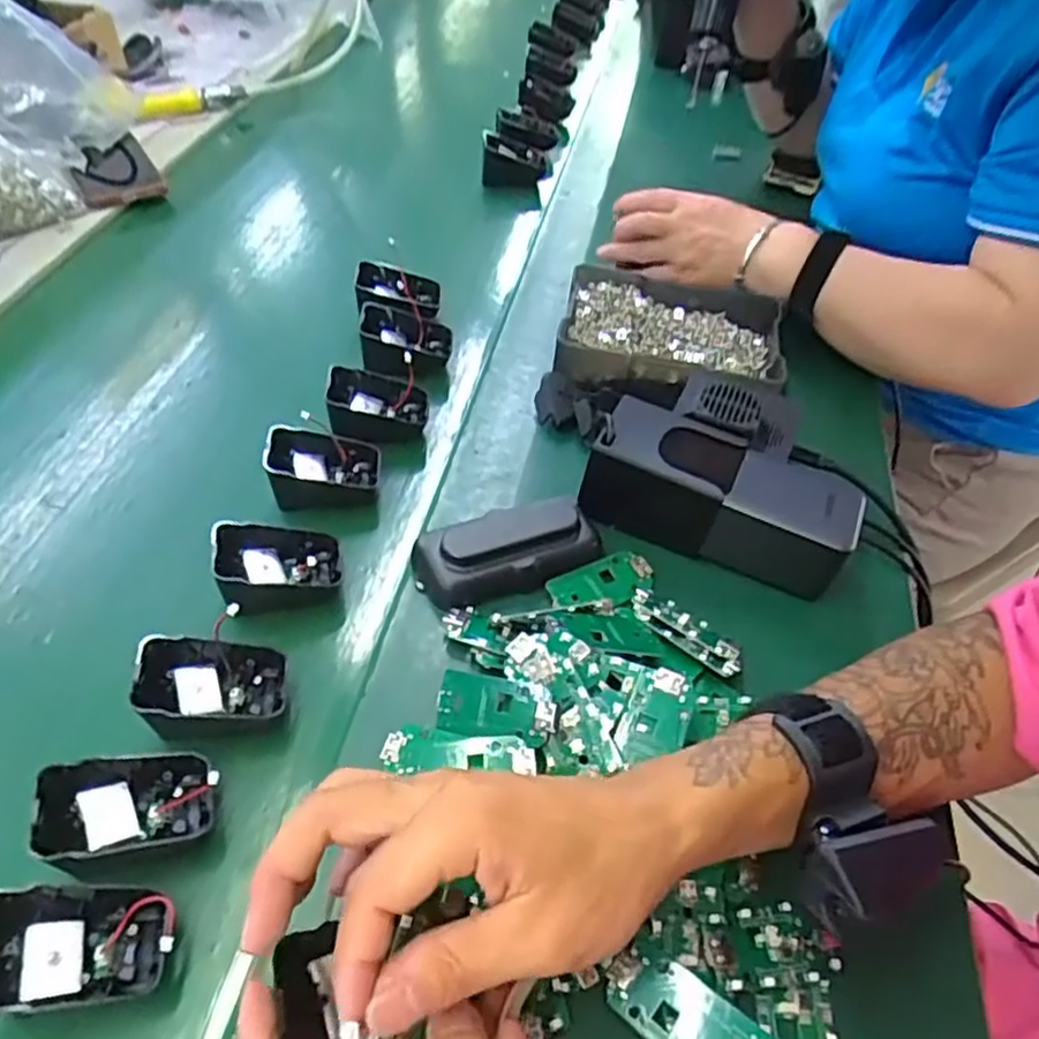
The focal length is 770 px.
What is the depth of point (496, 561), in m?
0.435
